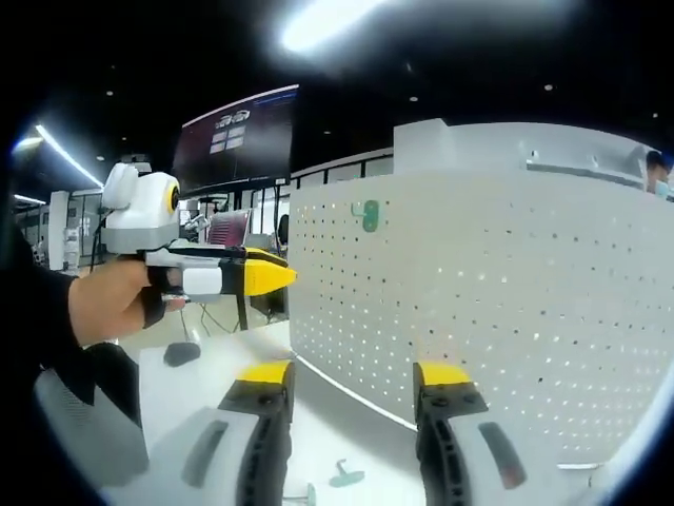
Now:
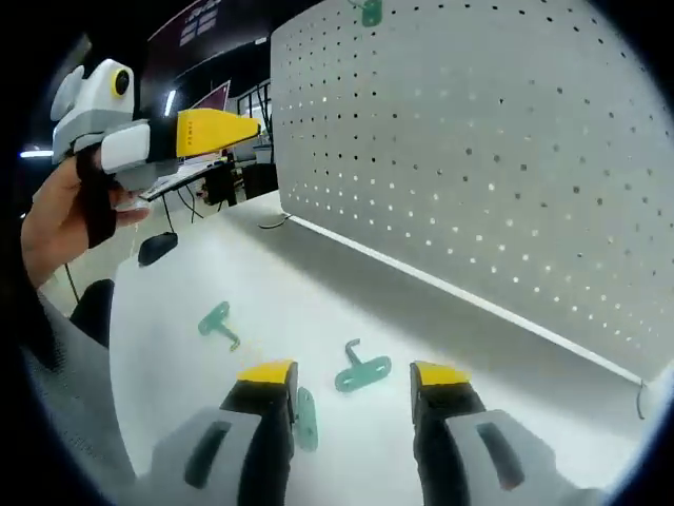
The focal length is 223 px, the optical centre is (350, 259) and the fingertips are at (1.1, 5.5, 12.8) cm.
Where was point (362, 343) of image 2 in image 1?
[348, 461]
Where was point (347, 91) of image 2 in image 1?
[348, 270]
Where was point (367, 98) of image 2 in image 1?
[362, 280]
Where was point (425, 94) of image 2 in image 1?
[406, 287]
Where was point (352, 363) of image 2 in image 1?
[340, 473]
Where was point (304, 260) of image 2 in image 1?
[305, 393]
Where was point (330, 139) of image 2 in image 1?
[332, 304]
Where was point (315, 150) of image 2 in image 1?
[320, 309]
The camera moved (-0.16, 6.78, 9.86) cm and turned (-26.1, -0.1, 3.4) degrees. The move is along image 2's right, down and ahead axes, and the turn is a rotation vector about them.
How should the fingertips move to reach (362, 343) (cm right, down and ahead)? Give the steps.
Match in image 1: (348, 461)
Lens distortion: too large to triangulate
Depth by eye ≈ 18.5 cm
Right of the camera ≈ 1.1 cm
Down from the camera ≈ 7.4 cm
From the fingertips = (right, down, depth) - fingertips = (1.1, 7.4, 18.5) - (1.1, 5.5, 12.8) = (0.0, 1.9, 5.7) cm
If I closed now, would that point be between the fingertips? no
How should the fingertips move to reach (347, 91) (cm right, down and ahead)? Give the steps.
Match in image 1: (348, 270)
Lens distortion: too large to triangulate
Depth by eye ≈ 20.2 cm
Right of the camera ≈ -0.4 cm
Down from the camera ≈ -19.2 cm
From the fingertips = (right, down, depth) - fingertips = (-0.4, -19.2, 20.2) - (1.1, 5.5, 12.8) = (-1.5, -24.7, 7.4) cm
If I closed now, would that point be between the fingertips? no
